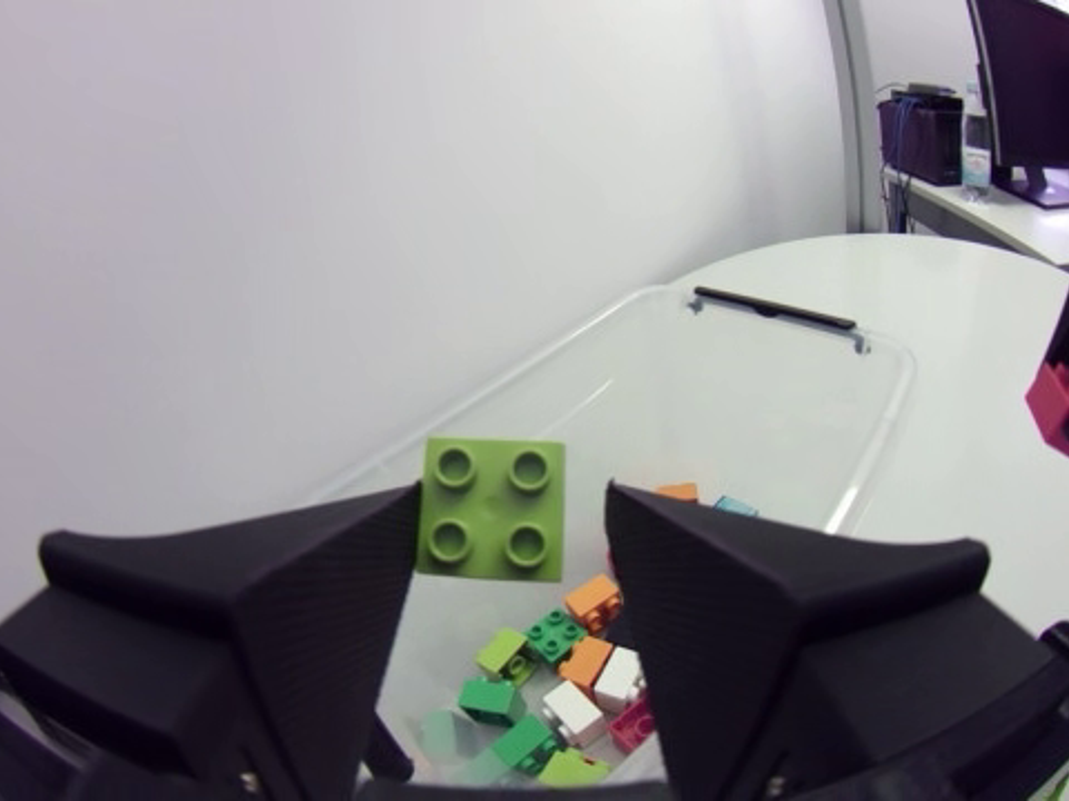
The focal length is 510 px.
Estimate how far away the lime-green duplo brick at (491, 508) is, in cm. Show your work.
Physical span ≈ 2.8 cm
Edge pixels: (488, 579), (494, 441)
Span in pixels = √((494 − 488)² + (579 − 441)²) = 138 px
Distance from the camera = focal length × physical span / span in pixels = 510 × 2.8 / 138 = 10.3 cm
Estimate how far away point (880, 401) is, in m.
0.211
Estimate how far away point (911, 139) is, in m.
0.878
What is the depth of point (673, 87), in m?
0.667
